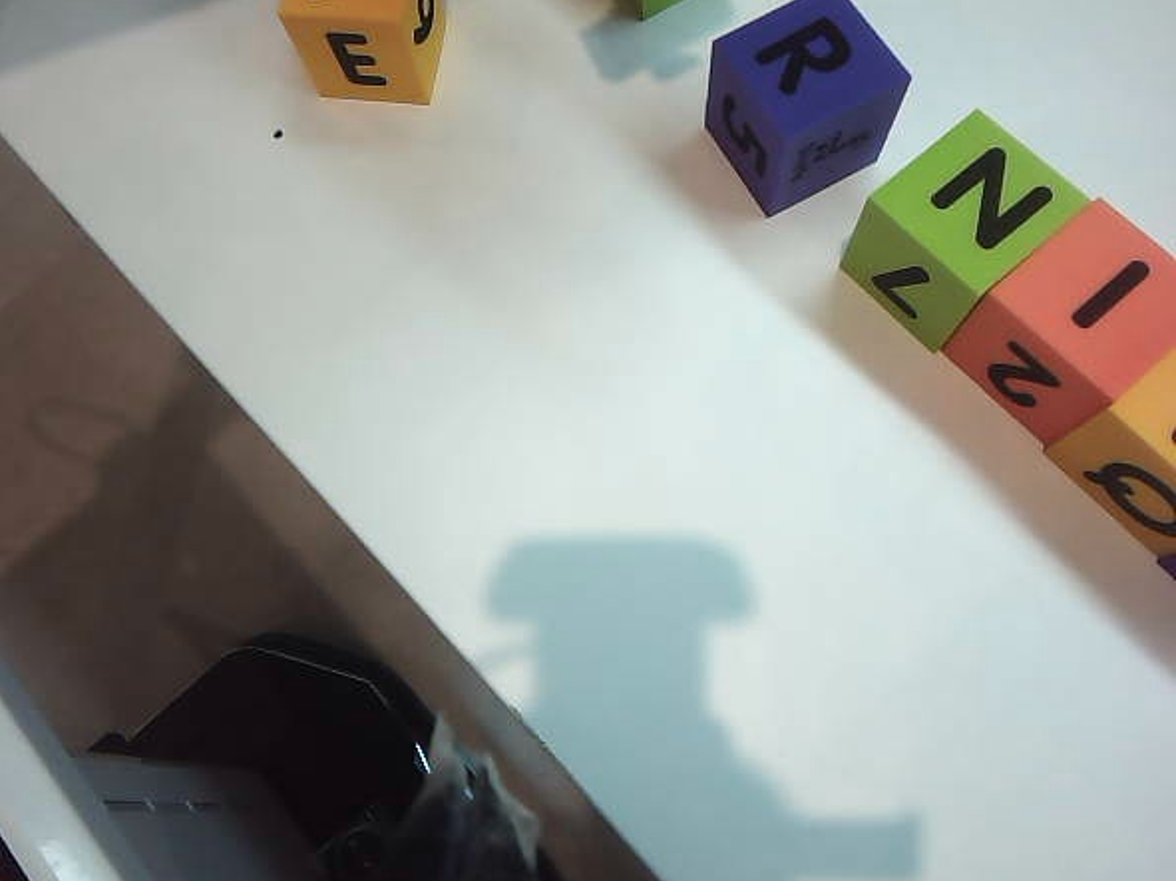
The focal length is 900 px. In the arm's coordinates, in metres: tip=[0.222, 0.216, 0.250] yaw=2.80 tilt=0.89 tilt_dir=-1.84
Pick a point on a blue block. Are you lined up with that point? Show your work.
Blue block: at (806, 86)
Where the gripper would land if lowered straight down: (588, 765)
Offset right in the image ≈ 0.078 m
Offset up in the image ≈ 0.228 m
Image right, in the arm's axes = (cos(yaw), sin(yaw)) = (cos(2.80), sin(2.80)) = (-0.942, 0.335)
Image up, in the arm's axes = (-sin(yaw), cos(yaw)) = (-0.335, -0.942)
Move = offset right × image right + offset up × image up = 0.078 × (-0.942, 0.335) + 0.228 × (-0.335, -0.942) = (-0.150, -0.189) m
Target = tip + move = (0.222, 0.216) + (-0.150, -0.189) = (0.072, 0.027) m
Length of the move = √((-0.150)² + (-0.189)²) = 0.241 m
Lined up (within 0.02 m)? 0.241 ≥ 0.02, so no
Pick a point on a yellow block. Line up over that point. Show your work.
Yellow block: at (365, 22)
Where the gripper would land if lowered straight down: (588, 765)
Offset right in the image ≈ -0.087 m
Offset up in the image ≈ 0.272 m
Image right, in the arm's axes = (cos(yaw), sin(yaw)) = (cos(2.80), sin(2.80)) = (-0.942, 0.335)
Image up, in the arm's axes = (-sin(yaw), cos(yaw)) = (-0.335, -0.942)
Move = offset right × image right + offset up × image up = -0.087 × (-0.942, 0.335) + 0.272 × (-0.335, -0.942) = (-0.009, -0.285) m
Target = tip + move = (0.222, 0.216) + (-0.009, -0.285) = (0.213, -0.069) m
Length of the move = √((-0.009)² + (-0.285)²) = 0.285 m
Already lined up (within 0.02 m)? 0.285 ≥ 0.02, so no
